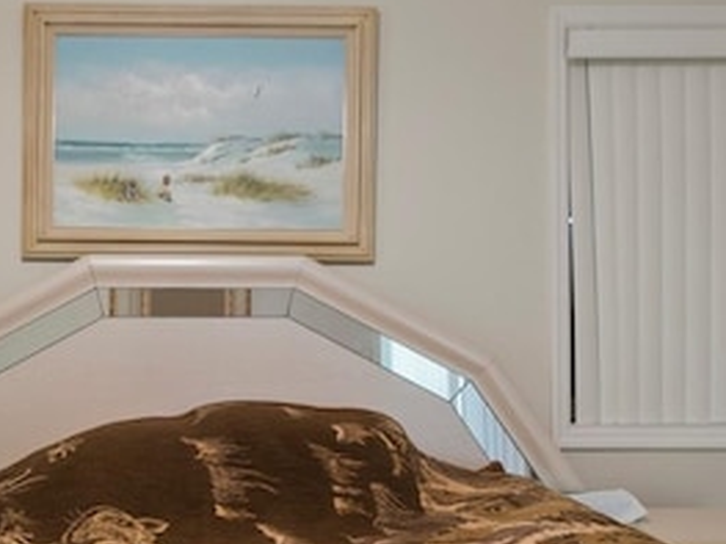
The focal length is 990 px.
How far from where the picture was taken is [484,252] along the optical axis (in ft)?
9.89

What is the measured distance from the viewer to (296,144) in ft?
9.58

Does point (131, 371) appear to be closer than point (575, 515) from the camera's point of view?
No

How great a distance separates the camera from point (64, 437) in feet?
8.33

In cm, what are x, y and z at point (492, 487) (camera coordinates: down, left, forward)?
(50, -29, 236)

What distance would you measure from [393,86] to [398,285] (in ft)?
1.91

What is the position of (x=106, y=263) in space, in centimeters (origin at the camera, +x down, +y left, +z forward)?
(-2, 70, 264)

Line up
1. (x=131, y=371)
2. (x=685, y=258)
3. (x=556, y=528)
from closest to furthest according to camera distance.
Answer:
(x=556, y=528), (x=131, y=371), (x=685, y=258)

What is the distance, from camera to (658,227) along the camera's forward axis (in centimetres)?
309

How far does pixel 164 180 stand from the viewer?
2.85 m

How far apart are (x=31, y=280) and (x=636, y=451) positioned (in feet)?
6.05

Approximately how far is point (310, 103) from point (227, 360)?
0.80 metres

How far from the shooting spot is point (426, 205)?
300 centimetres

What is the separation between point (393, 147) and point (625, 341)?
0.89m

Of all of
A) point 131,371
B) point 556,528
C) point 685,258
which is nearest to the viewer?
point 556,528

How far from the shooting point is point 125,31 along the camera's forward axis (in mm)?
2837

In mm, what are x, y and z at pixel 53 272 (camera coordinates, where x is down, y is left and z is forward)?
(-1, 887, 2760)

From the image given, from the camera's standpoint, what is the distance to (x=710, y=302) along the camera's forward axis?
3121mm

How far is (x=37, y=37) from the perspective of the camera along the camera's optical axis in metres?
2.78

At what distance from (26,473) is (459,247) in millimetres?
1440

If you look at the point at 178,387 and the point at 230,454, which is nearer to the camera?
the point at 230,454

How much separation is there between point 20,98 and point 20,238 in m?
0.41
